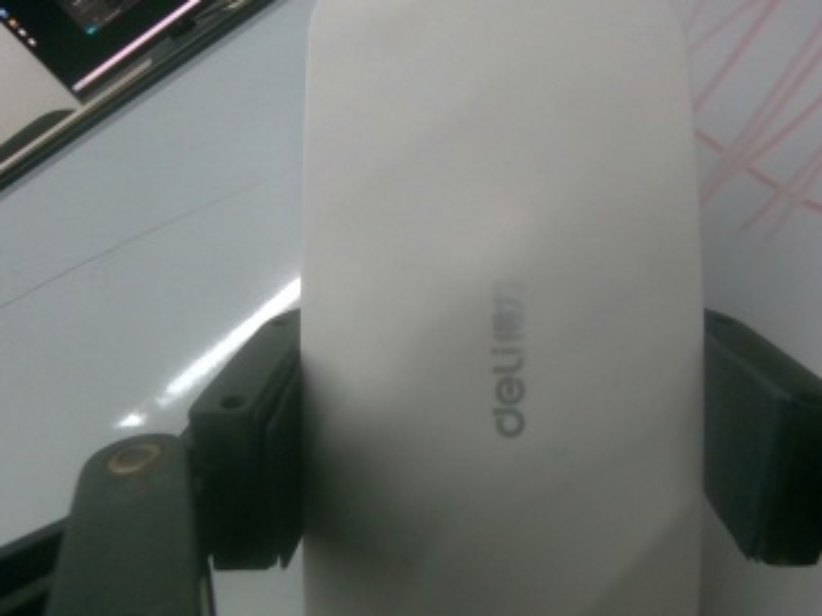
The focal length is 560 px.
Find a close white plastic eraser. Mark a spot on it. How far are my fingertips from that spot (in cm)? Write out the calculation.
Where the fingertips would meet: at (492, 340), depth: about 11.2 cm
Close white plastic eraser: at (504, 288), depth: about 8.5 cm
Ahead = object depth - fingertip depth = 8.5 - 11.2 = -2.7 cm
Right of the fingertips: about -0.1 cm
Down from the fingertips: about -0.9 cm
Total distance = sqrt(ahead^2 + right^2 + down^2) = sqrt((-2.7)^2 + (-0.1)^2 + (-0.9)^2) = 2.8 cm
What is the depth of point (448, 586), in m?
0.083
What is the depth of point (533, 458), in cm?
8.3
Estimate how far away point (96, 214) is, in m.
0.114
